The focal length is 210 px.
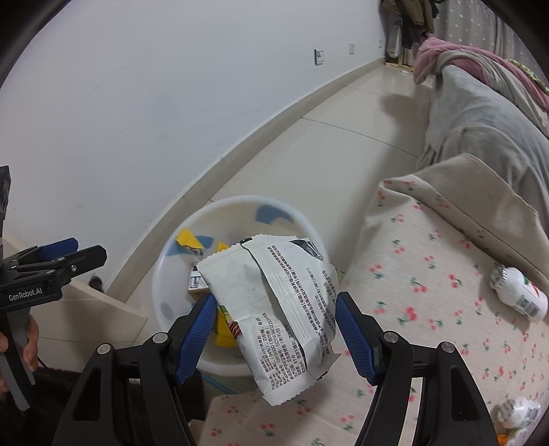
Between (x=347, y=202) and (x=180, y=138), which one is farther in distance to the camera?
(x=347, y=202)

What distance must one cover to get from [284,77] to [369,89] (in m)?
0.757

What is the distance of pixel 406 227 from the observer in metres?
0.172

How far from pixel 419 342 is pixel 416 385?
3.6 centimetres

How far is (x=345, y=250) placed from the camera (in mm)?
515

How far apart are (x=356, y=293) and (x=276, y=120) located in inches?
30.99

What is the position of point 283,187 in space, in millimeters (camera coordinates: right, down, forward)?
(24, -168, 649)

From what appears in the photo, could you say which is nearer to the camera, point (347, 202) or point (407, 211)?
point (407, 211)

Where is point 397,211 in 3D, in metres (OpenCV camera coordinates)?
(0.121, -0.029, 0.184)

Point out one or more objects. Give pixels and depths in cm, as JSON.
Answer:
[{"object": "small trash bin", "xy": [237, 209], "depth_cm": 24.1}, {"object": "crumpled white wrapper", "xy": [275, 309], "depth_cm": 10.9}, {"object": "bed", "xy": [446, 274], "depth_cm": 14.6}]

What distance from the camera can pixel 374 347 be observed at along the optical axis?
67 mm

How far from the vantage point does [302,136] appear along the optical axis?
77.9 centimetres

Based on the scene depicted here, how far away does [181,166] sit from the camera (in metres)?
0.535

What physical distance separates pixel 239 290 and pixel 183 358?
0.053 meters

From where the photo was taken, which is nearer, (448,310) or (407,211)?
(448,310)

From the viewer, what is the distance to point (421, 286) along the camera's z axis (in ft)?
0.484

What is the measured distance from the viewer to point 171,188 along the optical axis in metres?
0.547

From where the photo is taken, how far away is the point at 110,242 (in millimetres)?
444
